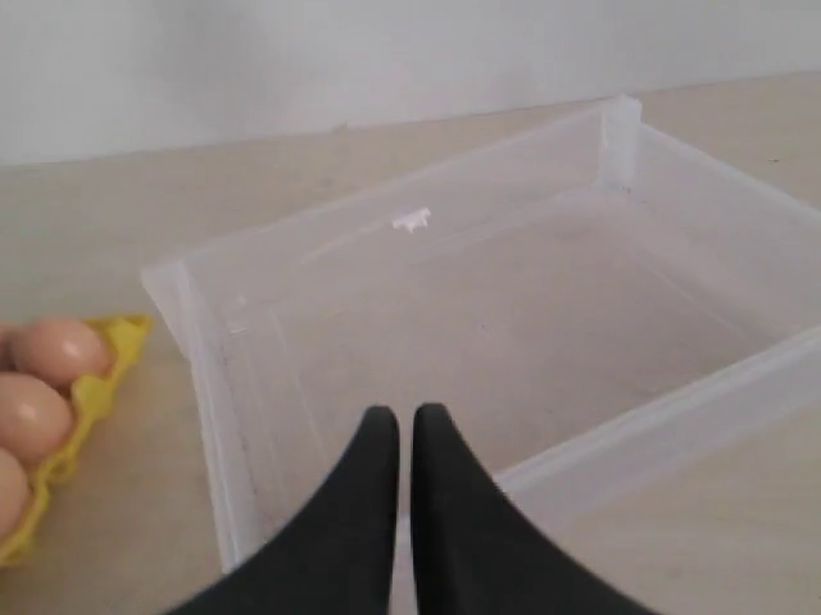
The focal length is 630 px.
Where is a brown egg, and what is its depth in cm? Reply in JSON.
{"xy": [35, 417], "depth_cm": 30.9}
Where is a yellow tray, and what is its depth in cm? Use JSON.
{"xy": [123, 332], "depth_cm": 38.2}
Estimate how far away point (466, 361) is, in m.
0.373
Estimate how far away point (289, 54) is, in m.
0.656
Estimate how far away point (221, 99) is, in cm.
69.7
